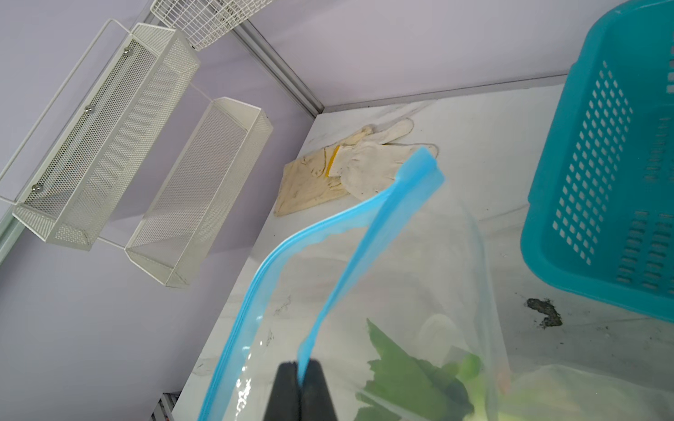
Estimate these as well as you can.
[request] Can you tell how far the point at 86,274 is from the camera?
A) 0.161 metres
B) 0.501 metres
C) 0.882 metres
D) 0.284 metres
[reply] B) 0.501 metres
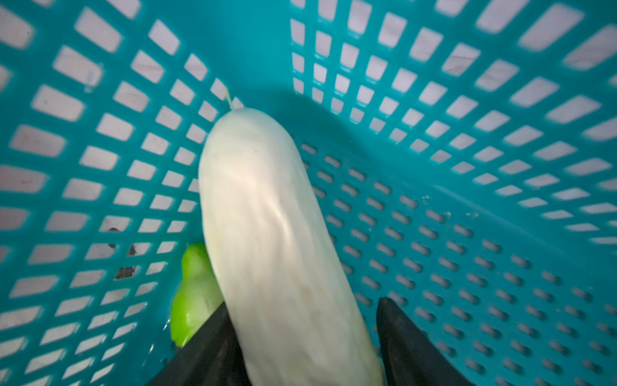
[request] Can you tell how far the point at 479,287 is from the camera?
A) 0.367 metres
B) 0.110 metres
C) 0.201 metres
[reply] B) 0.110 metres
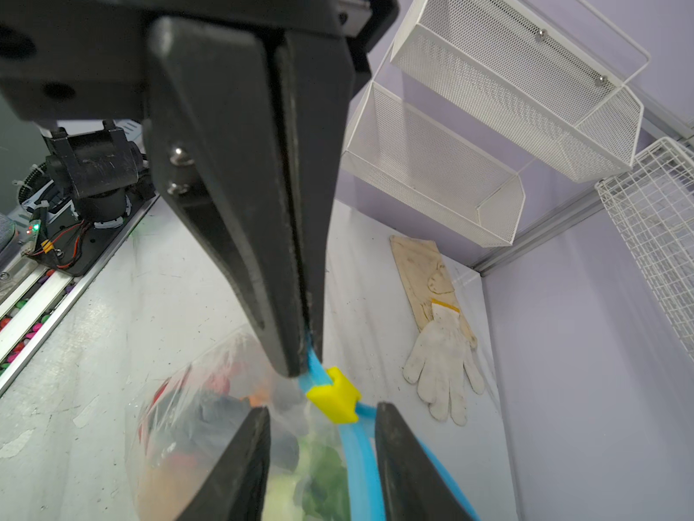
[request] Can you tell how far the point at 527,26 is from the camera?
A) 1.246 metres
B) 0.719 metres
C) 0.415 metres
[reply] C) 0.415 metres
